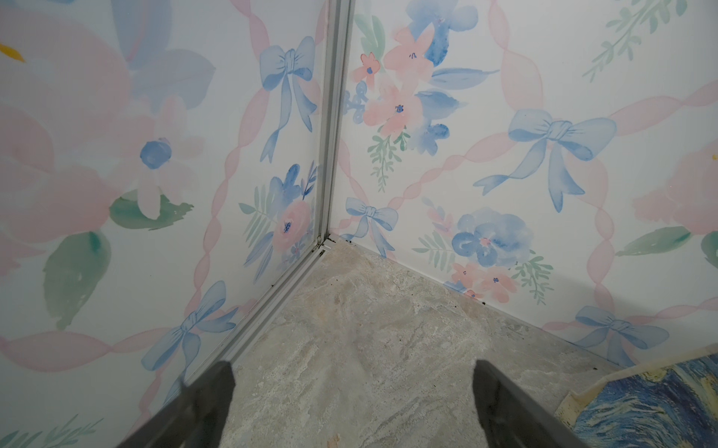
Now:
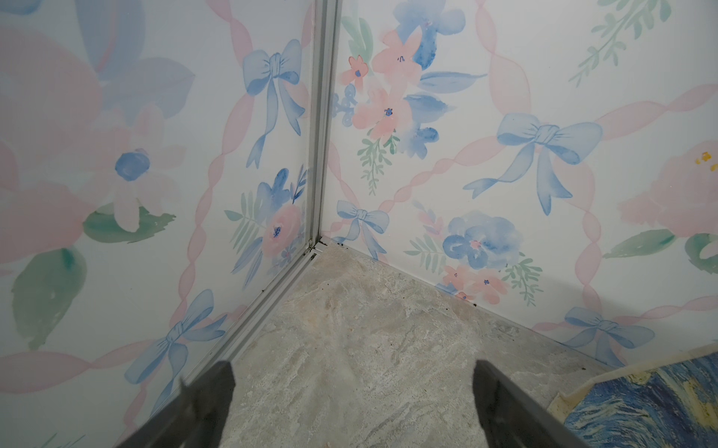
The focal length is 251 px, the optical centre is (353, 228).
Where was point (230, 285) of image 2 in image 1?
[241, 278]
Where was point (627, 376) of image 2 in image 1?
[642, 373]
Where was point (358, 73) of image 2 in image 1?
[370, 70]
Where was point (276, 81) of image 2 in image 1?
[290, 76]
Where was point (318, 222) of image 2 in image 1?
[327, 219]
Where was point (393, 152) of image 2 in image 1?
[403, 149]
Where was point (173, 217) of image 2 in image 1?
[191, 207]
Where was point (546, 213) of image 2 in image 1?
[558, 210]
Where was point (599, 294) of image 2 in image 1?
[611, 293]
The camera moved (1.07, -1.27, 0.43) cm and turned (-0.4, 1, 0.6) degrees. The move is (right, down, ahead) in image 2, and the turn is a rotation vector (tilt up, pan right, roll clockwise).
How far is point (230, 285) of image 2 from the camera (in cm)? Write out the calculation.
In image 1: (241, 278)
Lens distortion: small
With the camera's turn undone = (241, 278) rotated by (0.4, -1, -0.6) degrees = (236, 278)
Disparity in y = 278 - 285 = -7 px, too small to triangulate
Depth by eye ≈ 47.0 cm
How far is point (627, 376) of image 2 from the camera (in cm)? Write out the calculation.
In image 1: (642, 373)
Lens distortion: small, but non-square pixels can throw off triangulation
Depth by eye ≈ 36.2 cm
